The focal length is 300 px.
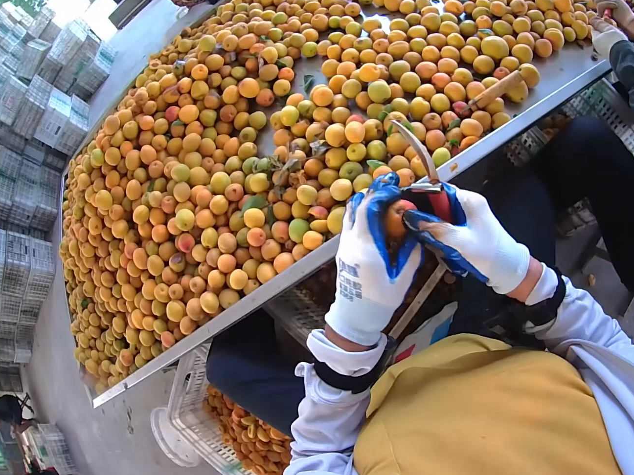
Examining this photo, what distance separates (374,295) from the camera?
280 millimetres

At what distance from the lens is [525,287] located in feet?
0.849

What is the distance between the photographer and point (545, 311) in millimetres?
253

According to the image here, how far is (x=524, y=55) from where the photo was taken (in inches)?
16.26

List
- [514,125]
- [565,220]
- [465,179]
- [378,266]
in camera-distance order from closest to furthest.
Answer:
[378,266] < [514,125] < [565,220] < [465,179]

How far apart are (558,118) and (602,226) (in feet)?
1.790

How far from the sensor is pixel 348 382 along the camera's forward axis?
0.999ft

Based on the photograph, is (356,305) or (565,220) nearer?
(356,305)

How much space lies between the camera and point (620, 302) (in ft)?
1.791

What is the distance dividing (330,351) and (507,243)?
8.31 inches

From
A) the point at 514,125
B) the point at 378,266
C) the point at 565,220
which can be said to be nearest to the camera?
the point at 378,266

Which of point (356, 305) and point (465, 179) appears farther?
point (465, 179)

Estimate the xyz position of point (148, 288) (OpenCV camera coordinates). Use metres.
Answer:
(-0.381, 0.114, 0.587)

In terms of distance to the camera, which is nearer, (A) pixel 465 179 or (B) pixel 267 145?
(B) pixel 267 145

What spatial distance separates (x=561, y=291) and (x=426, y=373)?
19.0cm

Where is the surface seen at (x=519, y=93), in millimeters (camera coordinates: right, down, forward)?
(358, -263, 406)

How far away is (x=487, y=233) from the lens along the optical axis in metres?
0.253

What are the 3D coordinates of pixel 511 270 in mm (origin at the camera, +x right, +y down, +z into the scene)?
(189, 36, 250)

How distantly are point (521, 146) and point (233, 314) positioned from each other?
80.6 centimetres

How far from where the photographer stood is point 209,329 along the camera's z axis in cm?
53.1

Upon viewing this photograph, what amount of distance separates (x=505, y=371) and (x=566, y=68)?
0.636 m

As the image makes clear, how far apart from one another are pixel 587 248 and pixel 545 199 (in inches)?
19.83

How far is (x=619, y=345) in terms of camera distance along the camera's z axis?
0.202 m
